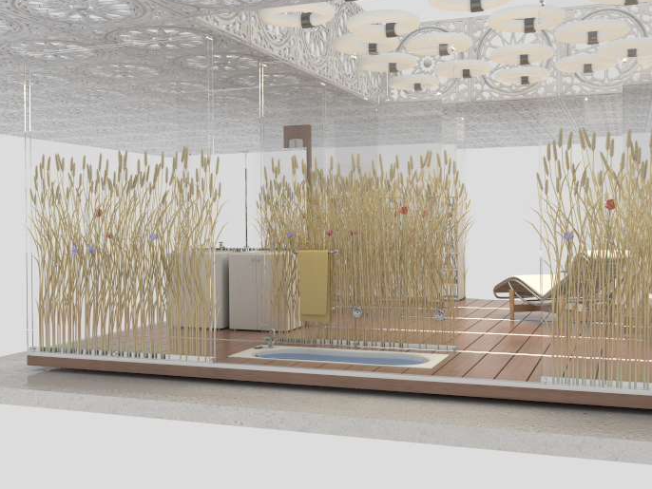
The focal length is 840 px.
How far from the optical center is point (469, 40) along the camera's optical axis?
9101 millimetres

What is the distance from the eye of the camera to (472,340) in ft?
26.1

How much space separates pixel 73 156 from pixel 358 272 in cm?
267

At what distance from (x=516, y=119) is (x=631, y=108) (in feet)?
28.5

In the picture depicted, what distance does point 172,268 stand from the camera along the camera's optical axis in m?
6.74

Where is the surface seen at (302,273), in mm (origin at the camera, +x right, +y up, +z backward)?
(-213, -266, -7617)

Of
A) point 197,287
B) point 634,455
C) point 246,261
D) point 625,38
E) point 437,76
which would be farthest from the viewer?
point 246,261

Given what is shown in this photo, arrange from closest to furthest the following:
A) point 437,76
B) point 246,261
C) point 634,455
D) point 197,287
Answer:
point 634,455 → point 197,287 → point 437,76 → point 246,261

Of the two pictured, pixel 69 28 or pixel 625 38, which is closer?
pixel 625 38

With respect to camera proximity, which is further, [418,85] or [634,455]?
[418,85]

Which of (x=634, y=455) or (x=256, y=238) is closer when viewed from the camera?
(x=634, y=455)

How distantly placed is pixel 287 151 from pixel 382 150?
90 cm

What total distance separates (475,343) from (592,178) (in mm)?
2525

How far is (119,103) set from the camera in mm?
6867

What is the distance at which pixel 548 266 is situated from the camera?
228 inches

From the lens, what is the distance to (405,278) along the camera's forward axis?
740 cm

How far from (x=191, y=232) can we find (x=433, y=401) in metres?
2.28

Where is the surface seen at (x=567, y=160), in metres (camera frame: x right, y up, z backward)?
(1.61, 0.56, -5.73)

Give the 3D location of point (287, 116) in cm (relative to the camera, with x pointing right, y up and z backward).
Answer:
(-36, 118, -772)

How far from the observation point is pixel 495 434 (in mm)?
5259

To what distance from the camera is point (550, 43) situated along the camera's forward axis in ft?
18.8

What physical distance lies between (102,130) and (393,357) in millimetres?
3101

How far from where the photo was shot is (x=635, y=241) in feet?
18.4
